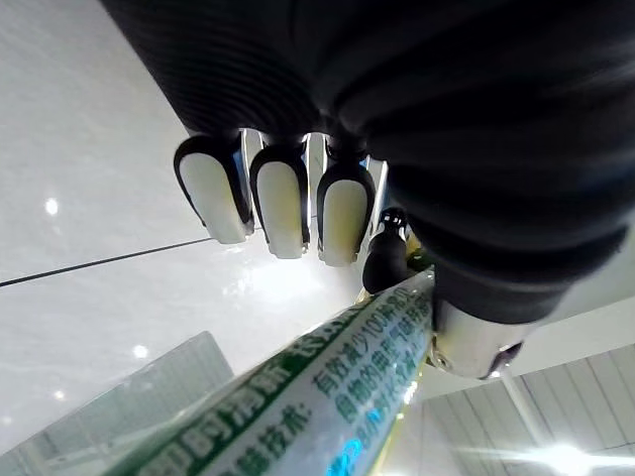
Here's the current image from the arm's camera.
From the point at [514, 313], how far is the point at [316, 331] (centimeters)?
5.0 cm.
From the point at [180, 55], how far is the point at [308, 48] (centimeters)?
2.9 cm.
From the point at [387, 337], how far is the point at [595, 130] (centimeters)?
5.8 cm.
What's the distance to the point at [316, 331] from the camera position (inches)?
2.9 in.
